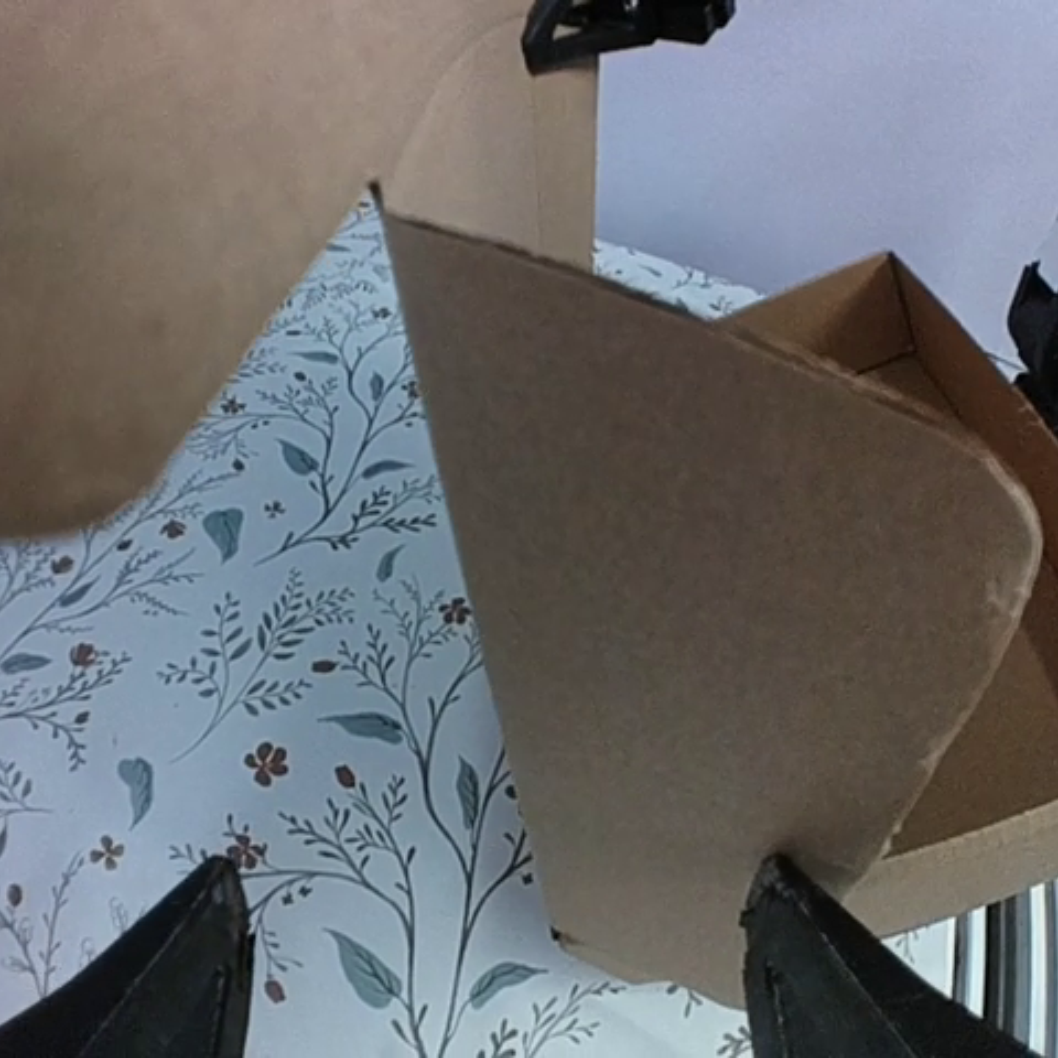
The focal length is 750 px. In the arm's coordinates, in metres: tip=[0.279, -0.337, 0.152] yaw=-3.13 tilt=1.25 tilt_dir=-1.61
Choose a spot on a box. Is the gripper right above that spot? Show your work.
Box: pixel (871, 743)
Where the gripper would land: (428, 1035)
Offset right in the image ≈ 0.036 m
Offset up in the image ≈ 0.005 m
Image right, in the arm's axes = (cos(yaw), sin(yaw)) = (cos(-3.13), sin(-3.13)) = (-1.000, -0.012)
Image up, in the arm's axes = (-sin(yaw), cos(yaw)) = (0.012, -1.000)
Move = offset right × image right + offset up × image up = 0.036 × (-1.000, -0.012) + 0.005 × (0.012, -1.000) = (-0.036, -0.005) m
Target = tip + move = (0.279, -0.337) + (-0.036, -0.005) = (0.243, -0.342) m
Length of the move = √((-0.036)² + (-0.005)²) = 0.036 m
Lined up (within 0.02 m)? 0.036 ≥ 0.02, so no
